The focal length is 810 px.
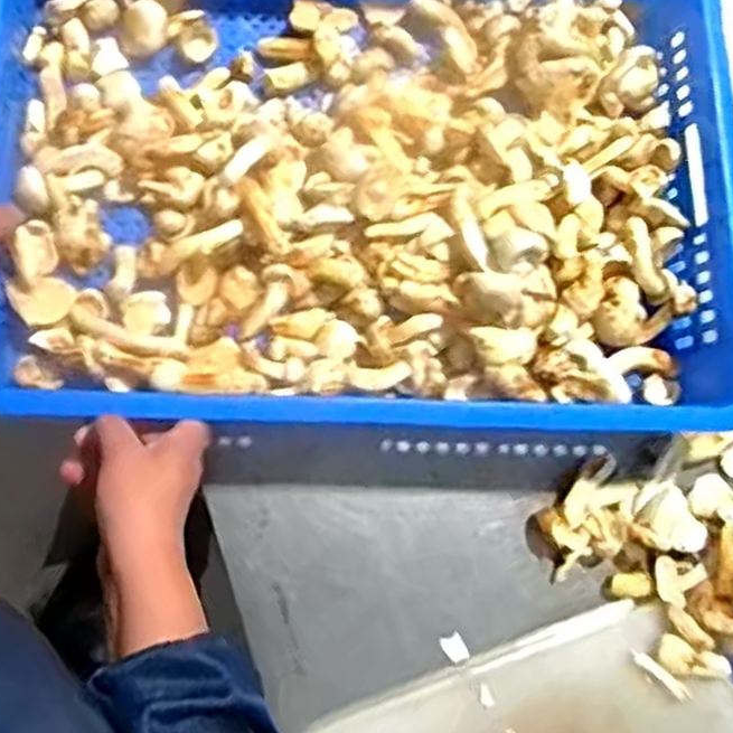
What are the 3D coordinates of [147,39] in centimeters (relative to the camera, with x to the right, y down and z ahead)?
(-19.3, -28.7, 66.0)

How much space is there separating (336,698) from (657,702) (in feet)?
0.79

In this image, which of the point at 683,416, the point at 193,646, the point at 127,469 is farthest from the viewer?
the point at 683,416

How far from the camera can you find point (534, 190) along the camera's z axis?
694mm

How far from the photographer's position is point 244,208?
625mm

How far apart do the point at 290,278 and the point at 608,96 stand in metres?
0.32

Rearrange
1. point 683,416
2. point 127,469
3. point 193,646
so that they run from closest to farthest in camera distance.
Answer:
point 193,646
point 127,469
point 683,416

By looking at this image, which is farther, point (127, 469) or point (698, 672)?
point (698, 672)

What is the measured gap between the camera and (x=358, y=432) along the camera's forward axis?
0.69 m

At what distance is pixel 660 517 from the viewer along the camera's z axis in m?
0.69

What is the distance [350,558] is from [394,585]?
0.128 feet

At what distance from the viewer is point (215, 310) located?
0.64 metres

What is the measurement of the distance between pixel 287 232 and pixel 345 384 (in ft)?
0.44

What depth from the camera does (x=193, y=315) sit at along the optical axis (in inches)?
25.61

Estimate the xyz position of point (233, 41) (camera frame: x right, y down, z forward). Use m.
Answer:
(-0.122, -0.297, 0.698)

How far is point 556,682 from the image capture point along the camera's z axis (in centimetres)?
67.6

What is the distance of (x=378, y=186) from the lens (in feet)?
2.10

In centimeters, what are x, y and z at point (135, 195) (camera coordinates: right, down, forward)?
(-20.0, -14.8, 66.2)

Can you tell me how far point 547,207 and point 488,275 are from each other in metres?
0.11

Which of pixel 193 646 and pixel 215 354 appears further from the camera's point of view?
pixel 215 354

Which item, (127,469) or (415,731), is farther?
(415,731)

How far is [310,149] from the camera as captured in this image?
684 millimetres

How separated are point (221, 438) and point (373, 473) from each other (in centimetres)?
12.8
